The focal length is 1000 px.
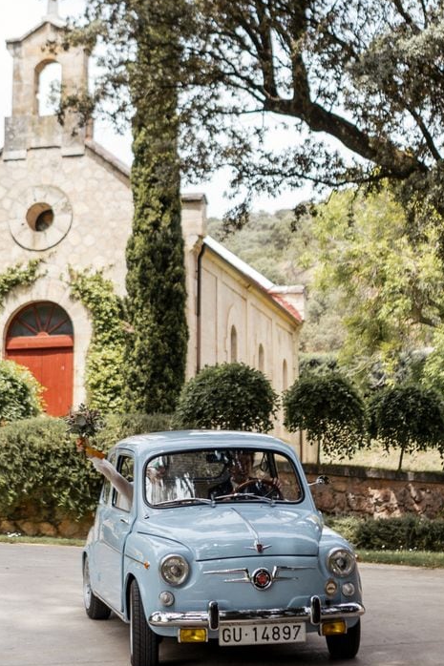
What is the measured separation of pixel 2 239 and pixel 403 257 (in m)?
13.0

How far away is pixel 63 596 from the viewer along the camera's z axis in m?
10.1

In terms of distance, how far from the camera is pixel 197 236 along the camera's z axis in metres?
25.0

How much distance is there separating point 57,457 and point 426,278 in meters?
16.6

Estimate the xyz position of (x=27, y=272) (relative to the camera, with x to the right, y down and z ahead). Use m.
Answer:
(-5.01, -1.56, 25.72)

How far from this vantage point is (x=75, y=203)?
25.7 metres

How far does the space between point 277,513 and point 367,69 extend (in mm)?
8081

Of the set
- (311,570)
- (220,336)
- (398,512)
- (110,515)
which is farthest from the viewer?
(220,336)

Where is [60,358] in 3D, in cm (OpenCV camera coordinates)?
(-410, 64, 2549)

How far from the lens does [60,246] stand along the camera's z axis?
25720 mm

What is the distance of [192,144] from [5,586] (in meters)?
9.21

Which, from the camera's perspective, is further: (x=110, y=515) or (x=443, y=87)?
(x=443, y=87)

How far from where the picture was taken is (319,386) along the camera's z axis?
19.3m

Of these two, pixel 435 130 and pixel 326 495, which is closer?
pixel 435 130

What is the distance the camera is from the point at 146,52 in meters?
17.0

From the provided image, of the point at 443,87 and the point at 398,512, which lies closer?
the point at 443,87

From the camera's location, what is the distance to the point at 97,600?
879 centimetres

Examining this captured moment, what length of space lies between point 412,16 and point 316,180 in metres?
3.10

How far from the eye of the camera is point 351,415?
1938 cm

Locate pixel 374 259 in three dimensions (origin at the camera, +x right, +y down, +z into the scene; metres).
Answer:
(4.95, -2.40, 32.45)

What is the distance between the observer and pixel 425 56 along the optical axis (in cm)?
1366

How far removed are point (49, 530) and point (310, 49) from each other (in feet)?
31.6

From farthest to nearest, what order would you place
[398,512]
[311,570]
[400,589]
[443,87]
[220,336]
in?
1. [220,336]
2. [398,512]
3. [443,87]
4. [400,589]
5. [311,570]
